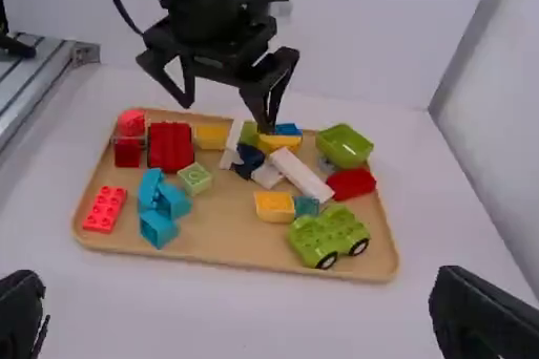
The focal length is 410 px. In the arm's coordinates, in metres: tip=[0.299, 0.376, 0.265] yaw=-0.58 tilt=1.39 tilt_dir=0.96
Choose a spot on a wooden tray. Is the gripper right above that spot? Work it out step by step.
Wooden tray: at (222, 232)
Spot straight below the gripper: below the picture
Gap right in the picture ~ 0.027 m
Gap up in the picture ~ 0.275 m
Picture right, in the arm's axes = (cos(yaw), sin(yaw)) = (cos(-0.58), sin(-0.58)) = (0.836, -0.548)
Picture up, in the arm's axes = (-sin(yaw), cos(yaw)) = (0.548, 0.836)
Move = gap right * picture right + gap up * picture up = 0.027 * (0.836, -0.548) + 0.275 * (0.548, 0.836) = (0.173, 0.215) m
Target = tip + move = (0.299, 0.376) + (0.173, 0.215) = (0.472, 0.591) m
Distance to move = sqrt(0.173**2 + 0.215**2) = 0.276 m
Lined up (within 0.02 m)? 0.276 >= 0.02, so no
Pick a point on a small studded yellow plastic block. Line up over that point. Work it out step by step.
Small studded yellow plastic block: at (273, 204)
Spot straight below the gripper: below the picture
Gap right in the picture ~ 0.087 m
Gap up in the picture ~ 0.308 m
Picture right, in the arm's axes = (cos(yaw), sin(yaw)) = (cos(-0.58), sin(-0.58)) = (0.836, -0.548)
Picture up, in the arm's axes = (-sin(yaw), cos(yaw)) = (0.548, 0.836)
Move = gap right * picture right + gap up * picture up = 0.087 * (0.836, -0.548) + 0.308 * (0.548, 0.836) = (0.242, 0.210) m
Target = tip + move = (0.299, 0.376) + (0.242, 0.210) = (0.541, 0.586) m
Distance to move = sqrt(0.242**2 + 0.210**2) = 0.320 m
Already lined up (within 0.02 m)? 0.320 >= 0.02, so no
